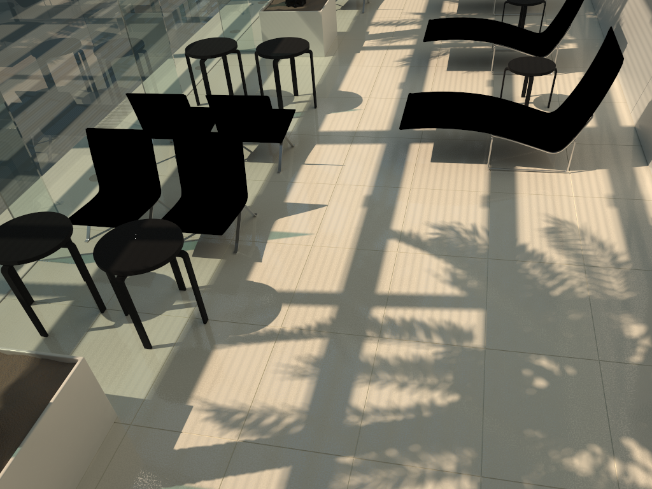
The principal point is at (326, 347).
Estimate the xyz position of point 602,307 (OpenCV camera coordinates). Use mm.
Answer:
(2240, -329, 4506)

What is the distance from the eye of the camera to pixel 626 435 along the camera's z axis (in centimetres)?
366

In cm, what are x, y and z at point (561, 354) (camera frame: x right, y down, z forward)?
(178, 5, 419)

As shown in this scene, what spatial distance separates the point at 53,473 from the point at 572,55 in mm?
8718

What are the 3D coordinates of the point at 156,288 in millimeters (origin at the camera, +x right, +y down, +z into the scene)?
(-1549, -539, 5069)

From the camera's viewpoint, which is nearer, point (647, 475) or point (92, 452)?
point (647, 475)

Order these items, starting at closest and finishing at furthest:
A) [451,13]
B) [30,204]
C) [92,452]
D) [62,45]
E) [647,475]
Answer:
[647,475] < [92,452] < [30,204] < [62,45] < [451,13]

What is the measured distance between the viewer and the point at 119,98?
6519 mm

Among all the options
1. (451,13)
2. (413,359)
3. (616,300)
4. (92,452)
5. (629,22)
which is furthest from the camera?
(451,13)

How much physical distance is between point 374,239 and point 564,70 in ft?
15.5

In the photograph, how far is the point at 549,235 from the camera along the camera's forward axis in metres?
5.21

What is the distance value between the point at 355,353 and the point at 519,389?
1.24 m

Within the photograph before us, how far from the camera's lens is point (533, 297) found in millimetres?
4644

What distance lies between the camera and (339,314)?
4658 mm

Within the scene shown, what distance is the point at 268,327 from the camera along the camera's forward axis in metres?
4.61

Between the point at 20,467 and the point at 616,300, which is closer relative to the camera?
the point at 20,467

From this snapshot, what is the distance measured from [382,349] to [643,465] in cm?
192

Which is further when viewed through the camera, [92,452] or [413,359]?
[413,359]

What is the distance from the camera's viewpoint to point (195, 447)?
3.84 meters

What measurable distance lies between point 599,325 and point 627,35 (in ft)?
18.1

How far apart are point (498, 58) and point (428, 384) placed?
6459 mm

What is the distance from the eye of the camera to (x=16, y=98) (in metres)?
5.02

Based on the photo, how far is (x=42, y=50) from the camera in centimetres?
527
